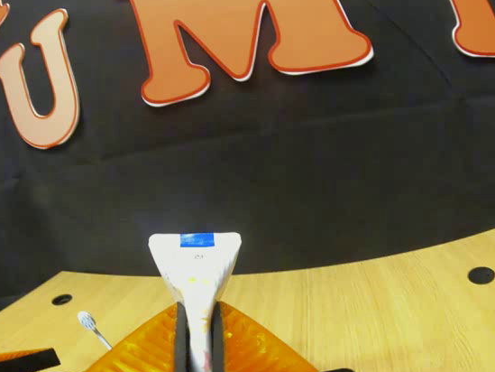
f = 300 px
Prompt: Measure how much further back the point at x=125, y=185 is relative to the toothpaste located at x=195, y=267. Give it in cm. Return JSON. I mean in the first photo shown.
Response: {"value_cm": 37.2}

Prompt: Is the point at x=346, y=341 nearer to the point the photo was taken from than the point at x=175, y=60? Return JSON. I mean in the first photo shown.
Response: {"value": true}

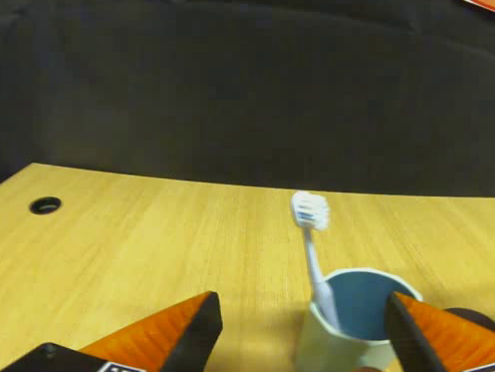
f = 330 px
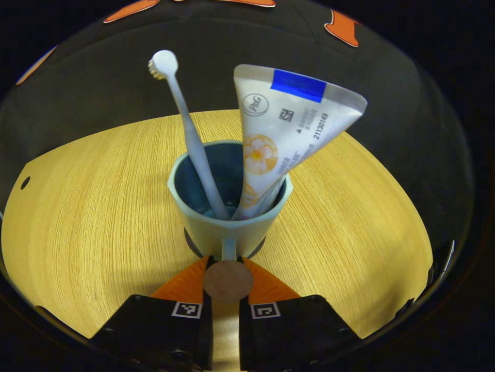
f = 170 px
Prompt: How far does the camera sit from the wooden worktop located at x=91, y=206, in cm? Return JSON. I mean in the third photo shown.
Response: {"value_cm": 21.3}

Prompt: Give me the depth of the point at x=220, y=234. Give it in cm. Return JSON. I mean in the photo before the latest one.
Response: {"value_cm": 42.3}

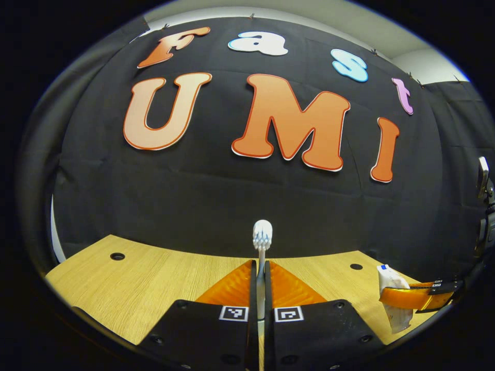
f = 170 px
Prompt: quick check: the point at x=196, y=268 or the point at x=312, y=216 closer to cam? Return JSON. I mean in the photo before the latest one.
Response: {"value": "point at x=196, y=268"}

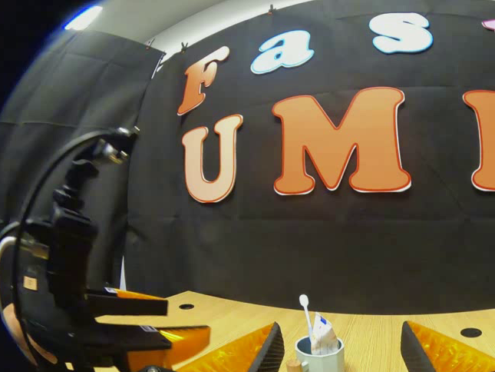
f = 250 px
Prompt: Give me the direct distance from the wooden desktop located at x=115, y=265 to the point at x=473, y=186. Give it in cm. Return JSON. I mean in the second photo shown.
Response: {"value_cm": 62.8}

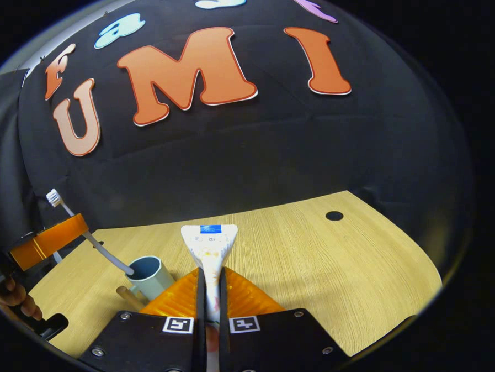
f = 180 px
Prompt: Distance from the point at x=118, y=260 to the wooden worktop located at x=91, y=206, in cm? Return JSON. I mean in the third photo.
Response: {"value_cm": 14.6}

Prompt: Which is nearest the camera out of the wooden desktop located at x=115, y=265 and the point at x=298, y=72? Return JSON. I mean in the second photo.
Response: {"value": "wooden desktop located at x=115, y=265"}

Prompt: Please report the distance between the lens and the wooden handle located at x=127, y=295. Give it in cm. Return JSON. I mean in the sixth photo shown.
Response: {"value_cm": 16.9}

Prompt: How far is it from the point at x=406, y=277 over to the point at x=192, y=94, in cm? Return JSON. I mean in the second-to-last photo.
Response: {"value_cm": 107.6}

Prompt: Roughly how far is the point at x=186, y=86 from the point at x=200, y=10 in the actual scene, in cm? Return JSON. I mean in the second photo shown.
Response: {"value_cm": 12.6}

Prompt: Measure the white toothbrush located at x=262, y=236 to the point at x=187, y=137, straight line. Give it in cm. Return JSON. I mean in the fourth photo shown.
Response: {"value_cm": 43.7}

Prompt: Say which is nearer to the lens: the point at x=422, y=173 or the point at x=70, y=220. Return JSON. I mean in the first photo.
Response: {"value": "point at x=422, y=173"}

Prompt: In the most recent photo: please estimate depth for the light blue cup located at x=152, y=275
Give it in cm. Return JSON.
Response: {"value_cm": 20.2}

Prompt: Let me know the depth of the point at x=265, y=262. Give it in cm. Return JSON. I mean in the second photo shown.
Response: {"value_cm": 37.7}

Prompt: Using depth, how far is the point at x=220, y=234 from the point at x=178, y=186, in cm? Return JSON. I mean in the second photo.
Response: {"value_cm": 14.8}

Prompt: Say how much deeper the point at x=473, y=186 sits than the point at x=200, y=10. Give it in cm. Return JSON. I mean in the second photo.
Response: {"value_cm": 13.9}

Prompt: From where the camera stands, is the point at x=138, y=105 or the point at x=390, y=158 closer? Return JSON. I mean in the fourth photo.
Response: {"value": "point at x=138, y=105"}

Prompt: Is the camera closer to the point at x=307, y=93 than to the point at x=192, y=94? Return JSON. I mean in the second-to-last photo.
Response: {"value": true}

